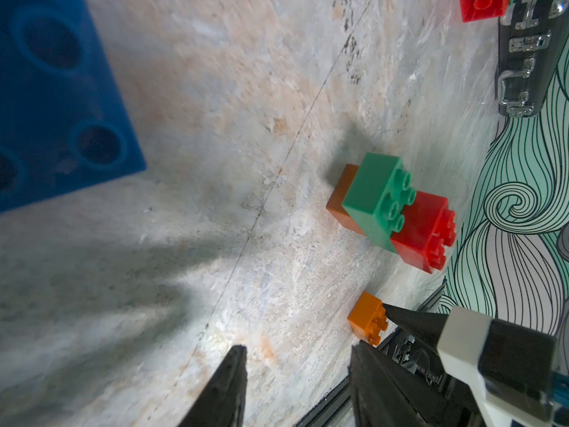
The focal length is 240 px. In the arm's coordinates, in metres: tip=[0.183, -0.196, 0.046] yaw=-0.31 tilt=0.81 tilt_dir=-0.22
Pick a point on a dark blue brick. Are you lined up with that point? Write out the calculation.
Dark blue brick: pixel (35, 111)
Where the gripper would land if it went straight down: (241, 302)
Offset right in the image: about -0.047 m
Offset up in the image: about 0.084 m
Image right, in the arm's axes = (cos(yaw), sin(yaw)) = (cos(-0.31), sin(-0.31)) = (0.952, -0.305)
Image up, in the arm's axes = (-sin(yaw), cos(yaw)) = (0.305, 0.952)
Move = offset right * image right + offset up * image up = -0.047 * (0.952, -0.305) + 0.084 * (0.305, 0.952) = (-0.019, 0.094) m
Target = tip + move = (0.183, -0.196) + (-0.019, 0.094) = (0.164, -0.102) m
Length of the move = sqrt((-0.019)^2 + 0.094^2) = 0.096 m
Lined up (within 0.02 m)? 0.096 >= 0.02, so no
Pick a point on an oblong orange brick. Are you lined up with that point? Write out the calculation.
Oblong orange brick: pixel (367, 317)
Where the gripper would land if it went straight down: (241, 302)
Offset right in the image: about 0.117 m
Offset up in the image: about -0.082 m
Image right, in the arm's axes = (cos(yaw), sin(yaw)) = (cos(-0.31), sin(-0.31)) = (0.952, -0.305)
Image up, in the arm's axes = (-sin(yaw), cos(yaw)) = (0.305, 0.952)
Move = offset right * image right + offset up * image up = 0.117 * (0.952, -0.305) + (-0.082) * (0.305, 0.952) = (0.086, -0.114) m
Target = tip + move = (0.183, -0.196) + (0.086, -0.114) = (0.269, -0.310) m
Length of the move = sqrt(0.086^2 + (-0.114)^2) = 0.143 m
Lined up (within 0.02 m)? 0.143 >= 0.02, so no
